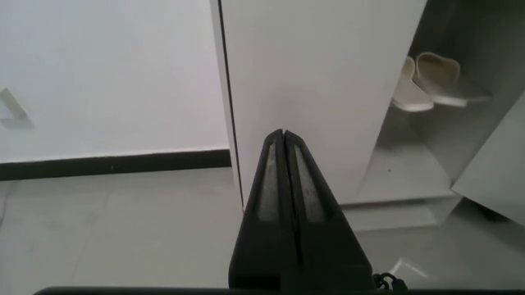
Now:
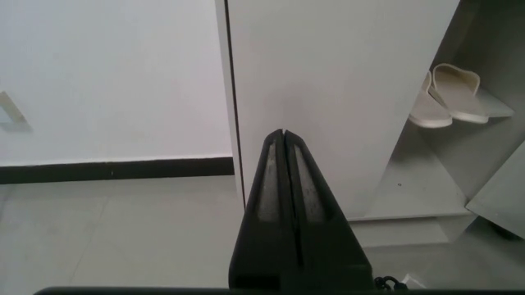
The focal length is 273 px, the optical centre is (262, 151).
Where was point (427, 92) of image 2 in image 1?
[411, 79]
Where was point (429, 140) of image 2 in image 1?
[417, 128]
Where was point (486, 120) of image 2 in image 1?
[464, 104]
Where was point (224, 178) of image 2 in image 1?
[221, 170]
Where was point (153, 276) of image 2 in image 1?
[155, 263]
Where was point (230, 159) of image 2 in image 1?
[227, 151]
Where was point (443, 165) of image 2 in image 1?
[430, 151]
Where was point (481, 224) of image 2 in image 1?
[466, 206]
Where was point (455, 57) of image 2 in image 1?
[439, 47]
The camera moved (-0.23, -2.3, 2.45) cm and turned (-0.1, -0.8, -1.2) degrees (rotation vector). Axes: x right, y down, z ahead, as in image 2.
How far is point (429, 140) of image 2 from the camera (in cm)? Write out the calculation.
In image 1: (417, 128)
Lens distortion: small
Without the rotation = (417, 128) rotated by (0.1, 0.8, 1.2) degrees = (423, 131)
Disparity in y = 131 - 140 = -9 px, too small to triangulate
Depth ≈ 63.6 cm
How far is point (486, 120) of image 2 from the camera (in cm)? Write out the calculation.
In image 1: (464, 104)
Lens distortion: small
Without the rotation = (464, 104) rotated by (0.1, 0.8, 1.2) degrees = (471, 107)
Disparity in x = 471 - 486 = -15 px
Pixels from centre = 471 - 262 = 209 px
Depth = (focal length * move right - pixels from centre * move ahead) / disparity = (273 * (-0.23) - 209 * 2.45) / (-15) = (-62.79 - 512.05) / (-15) = -574.84 / (-15) = 38.3 cm
